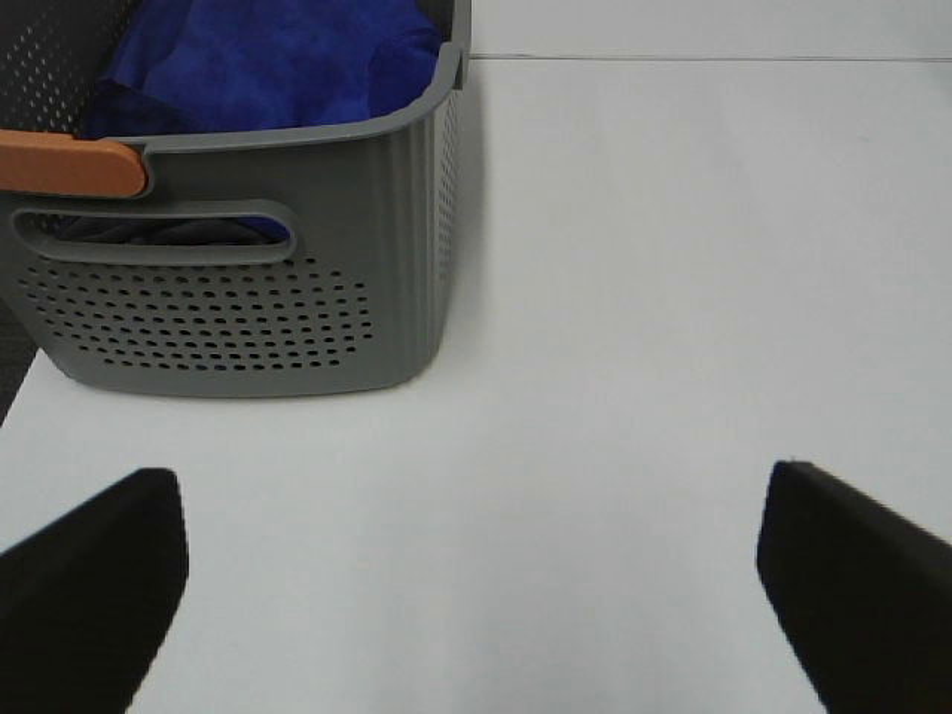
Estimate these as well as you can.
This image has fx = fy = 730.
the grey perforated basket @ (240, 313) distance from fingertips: 10.6 inches
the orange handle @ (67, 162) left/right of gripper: left
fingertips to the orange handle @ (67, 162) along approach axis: 7.3 inches
